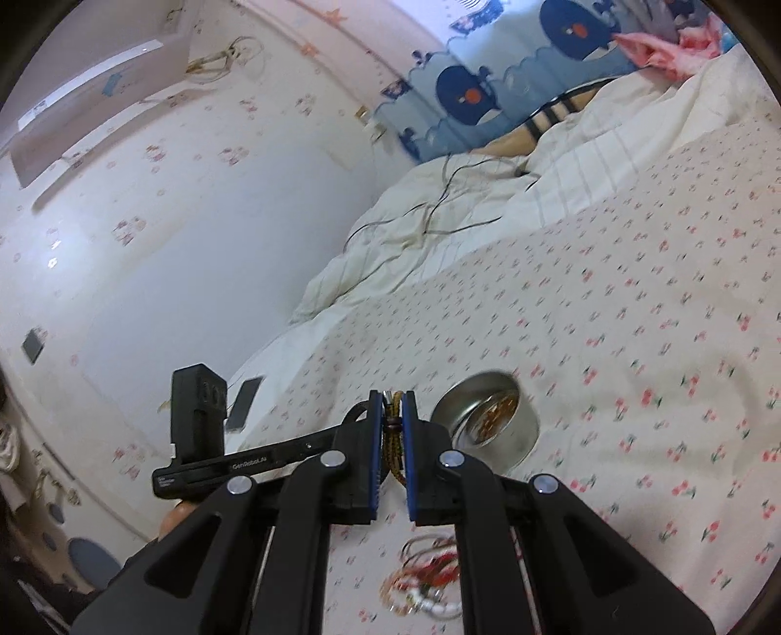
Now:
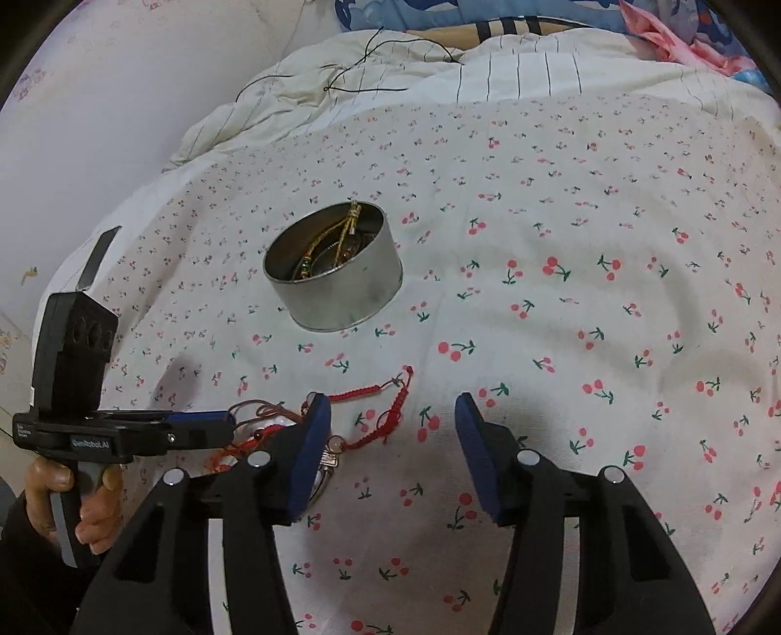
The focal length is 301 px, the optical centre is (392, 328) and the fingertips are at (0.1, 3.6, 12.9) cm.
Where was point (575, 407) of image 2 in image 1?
[666, 508]
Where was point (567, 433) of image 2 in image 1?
[658, 528]
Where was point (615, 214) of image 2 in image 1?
[692, 323]
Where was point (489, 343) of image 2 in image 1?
[606, 474]
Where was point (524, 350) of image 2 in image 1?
[630, 475]
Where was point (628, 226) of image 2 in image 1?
[702, 336]
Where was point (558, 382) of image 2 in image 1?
[654, 492]
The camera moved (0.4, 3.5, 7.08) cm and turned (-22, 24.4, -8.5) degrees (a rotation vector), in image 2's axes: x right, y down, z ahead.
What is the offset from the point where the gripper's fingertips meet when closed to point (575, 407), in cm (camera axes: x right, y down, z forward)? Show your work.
Match in image 1: (666, 508)
Lens distortion: too large to triangulate
Estimated depth ≈ 11.7 cm
Right of the camera ≈ 8.5 cm
Down from the camera ≈ 3.7 cm
From the fingertips = (right, down, depth) - fingertips = (8.5, 3.7, 11.7) - (0.1, 3.6, 12.9) = (8.4, 0.1, -1.2) cm
If I closed now, would that point be between the fingertips? no
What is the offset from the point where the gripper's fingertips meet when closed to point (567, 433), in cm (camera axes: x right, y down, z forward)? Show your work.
Match in image 1: (658, 528)
Lens distortion: too large to triangulate
Estimated depth ≈ 11.0 cm
Right of the camera ≈ 7.7 cm
Down from the camera ≈ 4.6 cm
From the fingertips = (right, down, depth) - fingertips = (7.7, 4.6, 11.0) - (0.1, 3.6, 12.9) = (7.6, 1.0, -1.9) cm
If I closed now, would that point be between the fingertips? no
